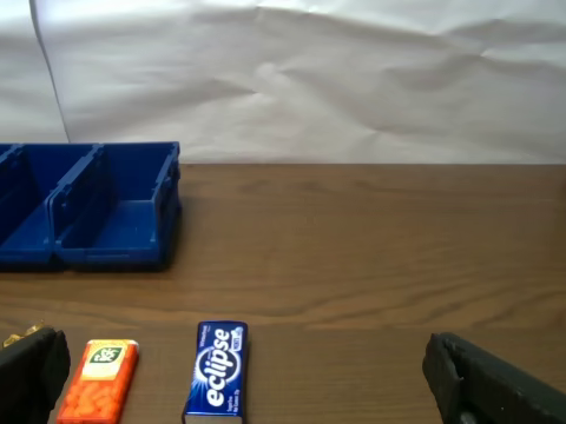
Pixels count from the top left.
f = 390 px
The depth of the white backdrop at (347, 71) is 56.0 cm.
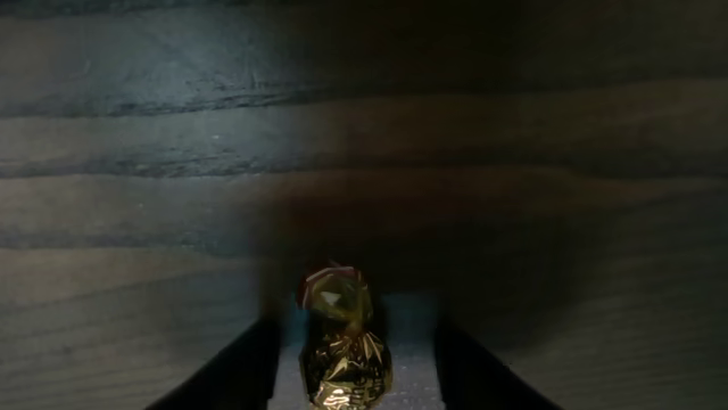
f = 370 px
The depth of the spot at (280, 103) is 7.4 cm.
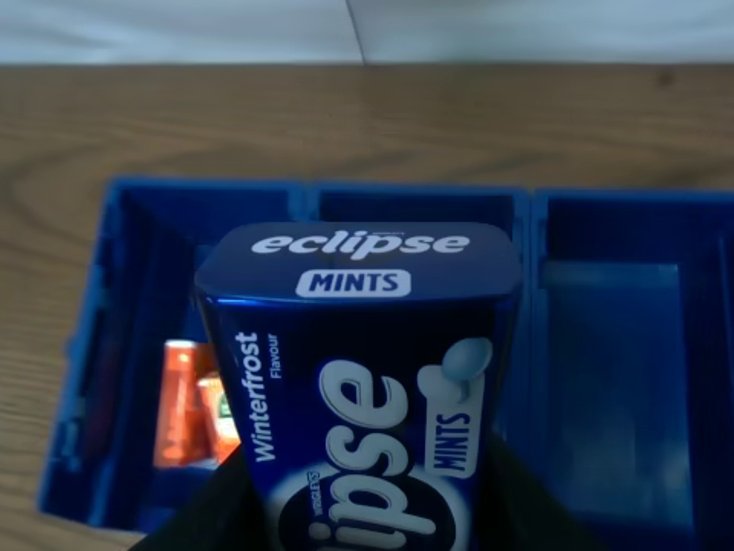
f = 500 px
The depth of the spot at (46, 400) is 31.1 cm.
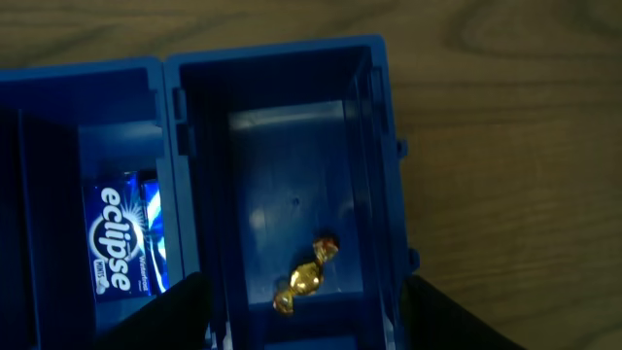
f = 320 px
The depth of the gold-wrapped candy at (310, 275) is 21.0 cm.
